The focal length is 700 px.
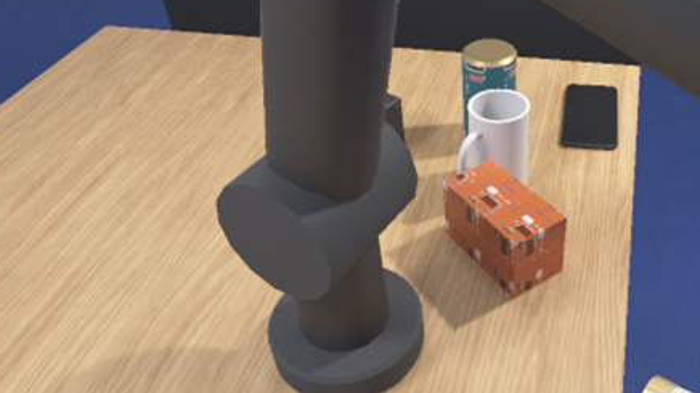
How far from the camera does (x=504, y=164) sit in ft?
2.497

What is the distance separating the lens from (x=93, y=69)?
1156 millimetres

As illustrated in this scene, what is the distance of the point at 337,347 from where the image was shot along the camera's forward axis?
0.608 metres

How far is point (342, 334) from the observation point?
59.6 cm

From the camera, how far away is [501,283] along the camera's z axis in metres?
0.682

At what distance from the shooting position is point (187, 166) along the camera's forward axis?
920 mm

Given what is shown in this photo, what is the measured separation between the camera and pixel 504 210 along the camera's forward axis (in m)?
0.663

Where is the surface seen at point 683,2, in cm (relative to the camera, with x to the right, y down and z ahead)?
(13.2, -7.7, 26.1)

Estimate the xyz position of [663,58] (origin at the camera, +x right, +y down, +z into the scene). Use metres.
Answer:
(0.133, -0.059, 0.281)

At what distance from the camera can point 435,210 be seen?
2.589 feet

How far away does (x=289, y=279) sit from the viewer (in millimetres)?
538
